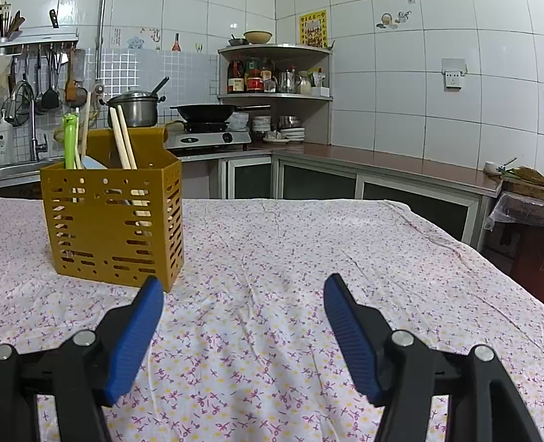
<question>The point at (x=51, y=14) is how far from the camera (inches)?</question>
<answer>It's roughly 38.9 inches from the lens.</answer>
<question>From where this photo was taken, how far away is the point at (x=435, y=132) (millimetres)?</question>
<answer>That's 1429 millimetres.</answer>
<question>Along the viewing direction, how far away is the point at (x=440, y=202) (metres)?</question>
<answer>Roughly 0.983 metres.</answer>
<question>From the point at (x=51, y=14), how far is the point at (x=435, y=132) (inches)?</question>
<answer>Straight line: 85.9 inches.</answer>
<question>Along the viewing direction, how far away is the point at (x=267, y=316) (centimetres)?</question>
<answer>I'd say 27.7 centimetres.</answer>
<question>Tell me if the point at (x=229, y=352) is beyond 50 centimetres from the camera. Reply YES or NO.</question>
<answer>NO</answer>
